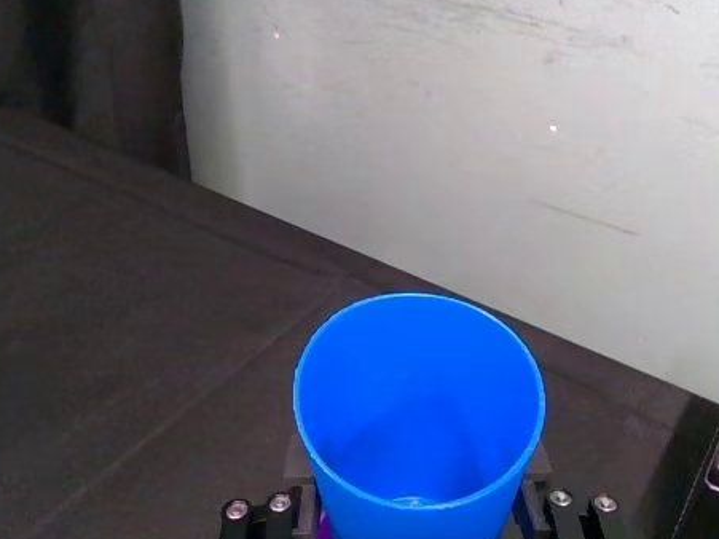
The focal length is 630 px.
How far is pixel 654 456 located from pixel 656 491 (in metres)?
0.025

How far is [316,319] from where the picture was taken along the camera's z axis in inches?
17.77

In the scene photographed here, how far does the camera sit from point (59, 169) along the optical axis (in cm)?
64.4

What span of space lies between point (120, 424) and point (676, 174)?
52.5 centimetres

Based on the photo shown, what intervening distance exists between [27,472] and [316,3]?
2.038 feet

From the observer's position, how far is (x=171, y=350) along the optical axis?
42.5 cm

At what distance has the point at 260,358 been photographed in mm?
420

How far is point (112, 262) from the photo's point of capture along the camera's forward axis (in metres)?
0.509

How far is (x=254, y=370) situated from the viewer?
1.345 feet

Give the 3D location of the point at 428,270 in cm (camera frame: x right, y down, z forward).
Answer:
(9.2, 0.1, 84.6)

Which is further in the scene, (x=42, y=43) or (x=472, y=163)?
(x=42, y=43)

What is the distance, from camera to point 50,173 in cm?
63.7

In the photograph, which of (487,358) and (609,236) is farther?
(609,236)

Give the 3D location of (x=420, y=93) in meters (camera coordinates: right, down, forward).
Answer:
(0.071, -0.207, 0.729)

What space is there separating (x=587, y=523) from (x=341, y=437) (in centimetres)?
6.9

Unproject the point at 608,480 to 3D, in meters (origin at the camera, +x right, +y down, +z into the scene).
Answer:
(0.136, 0.115, 0.341)

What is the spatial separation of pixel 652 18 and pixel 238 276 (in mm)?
425

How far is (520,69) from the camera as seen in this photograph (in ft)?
2.099

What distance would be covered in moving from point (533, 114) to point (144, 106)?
50.0 centimetres

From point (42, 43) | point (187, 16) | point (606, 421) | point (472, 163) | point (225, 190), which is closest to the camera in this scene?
point (606, 421)

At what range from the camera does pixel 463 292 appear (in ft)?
2.702

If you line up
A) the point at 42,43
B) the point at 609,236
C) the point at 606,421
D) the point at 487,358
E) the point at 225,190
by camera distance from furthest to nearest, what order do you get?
the point at 225,190
the point at 42,43
the point at 609,236
the point at 606,421
the point at 487,358

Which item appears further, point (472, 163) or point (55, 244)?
point (472, 163)
